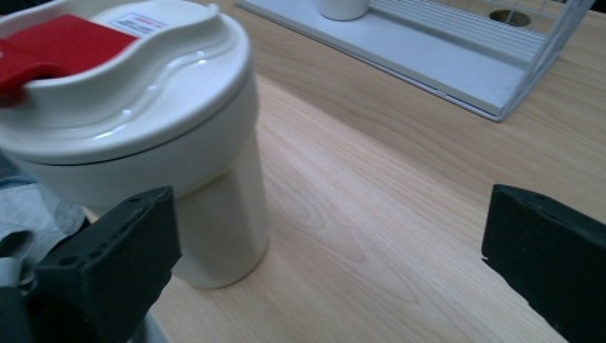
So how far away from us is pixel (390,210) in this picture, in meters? Approximately 0.23 meters.
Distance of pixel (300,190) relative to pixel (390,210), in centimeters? Approximately 7 centimeters.
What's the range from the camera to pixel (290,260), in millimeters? Approximately 207 millimeters.
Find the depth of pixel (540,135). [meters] Approximately 0.27 meters.
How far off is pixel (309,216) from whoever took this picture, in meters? Approximately 0.23 meters.
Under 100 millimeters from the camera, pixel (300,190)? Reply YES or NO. NO.
